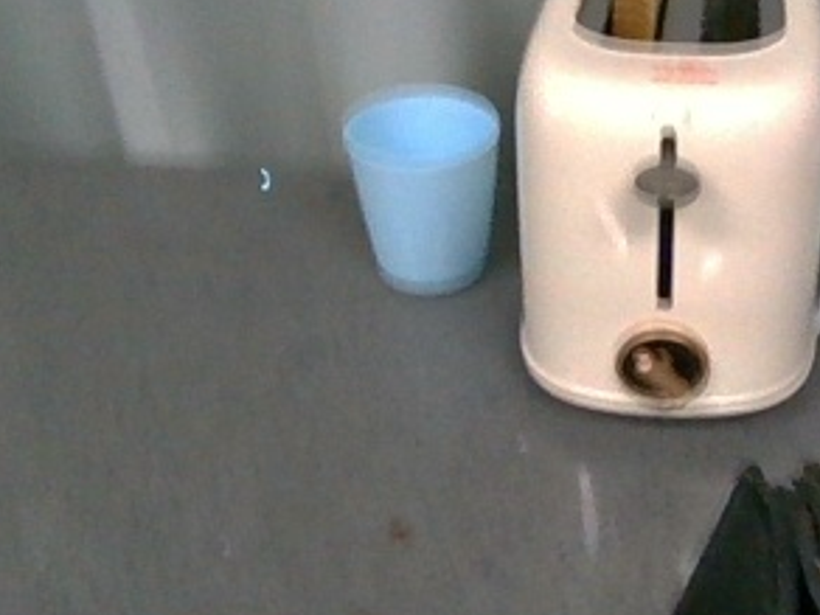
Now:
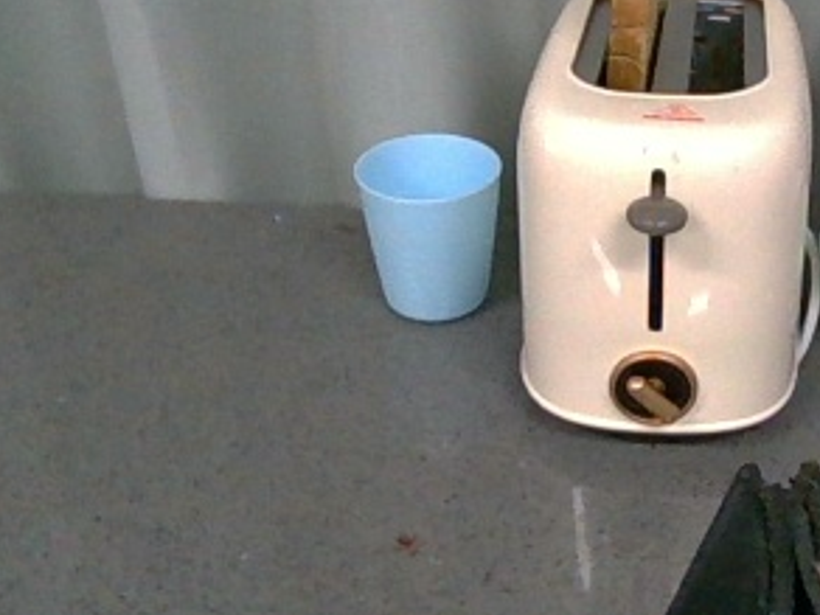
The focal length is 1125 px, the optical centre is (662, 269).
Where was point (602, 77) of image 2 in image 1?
[608, 27]
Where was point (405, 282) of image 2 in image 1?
[399, 252]
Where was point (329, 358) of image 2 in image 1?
[319, 332]
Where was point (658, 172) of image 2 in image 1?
[668, 136]
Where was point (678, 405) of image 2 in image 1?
[689, 383]
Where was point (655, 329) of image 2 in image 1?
[664, 302]
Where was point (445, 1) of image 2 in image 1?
out of view
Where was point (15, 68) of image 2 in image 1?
out of view
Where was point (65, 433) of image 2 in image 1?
[39, 415]
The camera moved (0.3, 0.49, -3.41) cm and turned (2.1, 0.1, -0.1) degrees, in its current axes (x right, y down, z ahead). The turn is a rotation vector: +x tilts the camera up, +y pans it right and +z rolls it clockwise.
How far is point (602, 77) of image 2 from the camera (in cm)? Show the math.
In image 1: (608, 27)
Lens distortion: small
Without the rotation = (608, 27) rotated by (-2.1, -0.1, 0.1) degrees = (607, 70)
Disparity in y = 70 - 77 = -7 px, too small to triangulate
Depth ≈ 53.6 cm
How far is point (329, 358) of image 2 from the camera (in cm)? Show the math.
In image 1: (319, 332)
Lens distortion: small
Without the rotation = (319, 332) rotated by (-2.1, -0.1, 0.1) degrees = (316, 373)
Disparity in y = 373 - 358 = 15 px
Pixels from centre = 373 - 269 = 104 px
Depth = (focal length × move down - pixels from centre × move ahead) / disparity = (1125 × 0.49 - 104 × (-3.41)) / 15 = (551.25 - (-354.64)) / 15 = 905.89 / 15 = 60.4 cm
